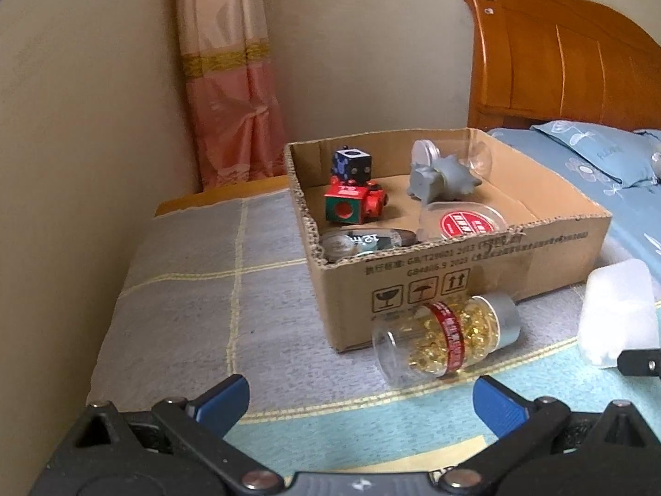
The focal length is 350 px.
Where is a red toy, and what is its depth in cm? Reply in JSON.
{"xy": [351, 203], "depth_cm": 30.5}
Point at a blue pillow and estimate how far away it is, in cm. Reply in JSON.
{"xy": [618, 153], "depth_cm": 77.8}
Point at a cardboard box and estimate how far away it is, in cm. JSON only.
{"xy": [551, 243], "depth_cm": 22.7}
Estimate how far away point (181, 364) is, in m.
0.226
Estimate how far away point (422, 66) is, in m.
1.029
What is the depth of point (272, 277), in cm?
29.8
